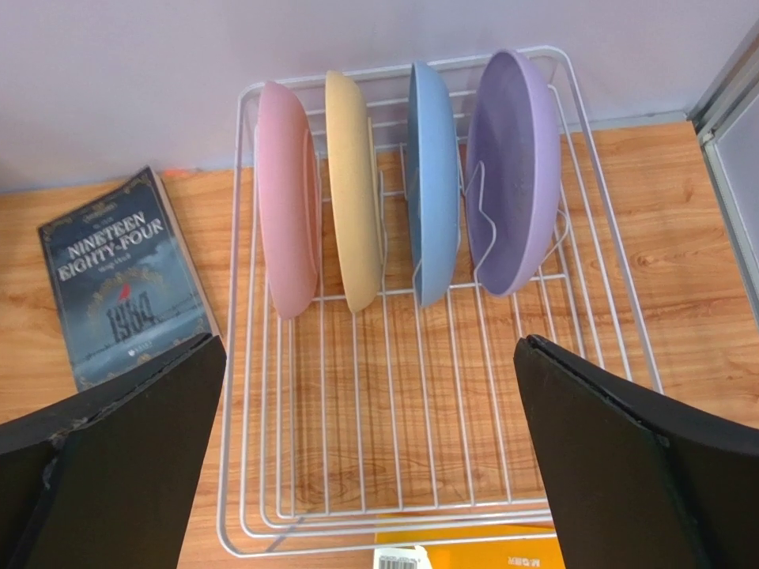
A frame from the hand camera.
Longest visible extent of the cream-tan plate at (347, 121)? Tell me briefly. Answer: Probably 172 mm.
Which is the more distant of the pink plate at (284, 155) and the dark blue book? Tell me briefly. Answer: the dark blue book
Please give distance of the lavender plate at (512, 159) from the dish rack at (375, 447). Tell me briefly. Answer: Roughly 273 mm in a straight line.
